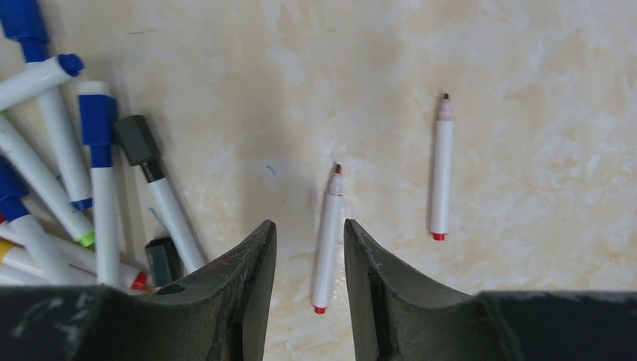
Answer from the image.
Estimate the distance between the camera and the black cap near (131, 131). Report lengths in inches. Answer: I'd estimate 6.2 inches.
If I'm looking through this camera, how far away is the red cap near (138, 285)? Report lengths in inches. Answer: Somewhere near 6.8 inches.
Tell me the actual length of the black cap near (131, 131). Report lengths in inches. Answer: It measures roughly 1.3 inches.
